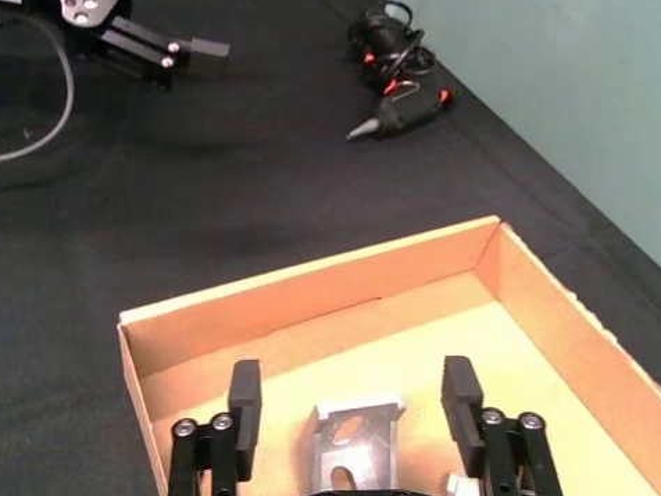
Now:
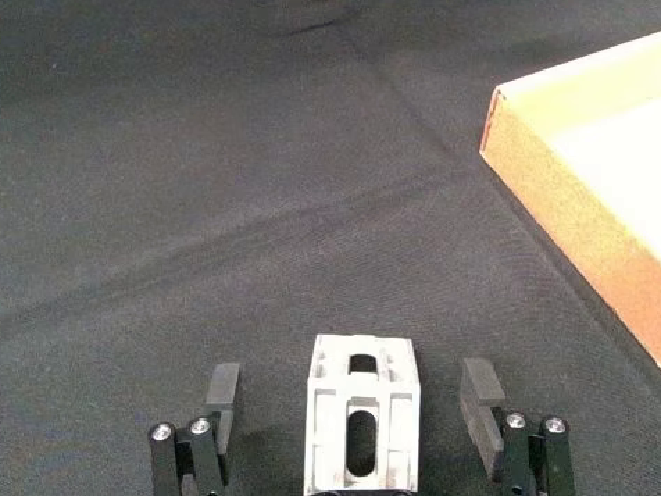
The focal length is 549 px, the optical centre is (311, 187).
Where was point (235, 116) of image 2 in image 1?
out of view
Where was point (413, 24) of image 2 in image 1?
[124, 197]
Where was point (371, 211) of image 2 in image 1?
out of view
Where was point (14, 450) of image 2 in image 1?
out of view
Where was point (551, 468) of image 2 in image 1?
on the gripper
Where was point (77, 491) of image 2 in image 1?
out of view
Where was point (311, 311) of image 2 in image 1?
out of view
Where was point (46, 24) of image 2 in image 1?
out of view
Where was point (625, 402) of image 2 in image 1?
out of view
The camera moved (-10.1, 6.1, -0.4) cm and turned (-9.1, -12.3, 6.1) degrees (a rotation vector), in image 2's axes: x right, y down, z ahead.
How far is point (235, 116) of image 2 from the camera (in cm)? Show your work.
Match in image 1: out of view, so can't triangulate
Estimated depth: about 28.2 cm
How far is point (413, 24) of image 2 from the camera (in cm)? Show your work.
Match in image 1: (124, 197)
Lens distortion: small
With the camera's turn undone = (124, 197) rotated by (9.1, 12.3, -6.1) degrees = (245, 124)
Parallax in x = 245 - 413 = -168 px
Pixels from centre = 245 - 311 = -66 px
Depth = (focal length * move right - pixels from centre * move ahead) / parallax = (549 * (-10.1) - (-66) * (-0.4)) / (-168) = (-5544.9 - 26.4) / (-168) = -5571.3 / (-168) = 33.2 cm
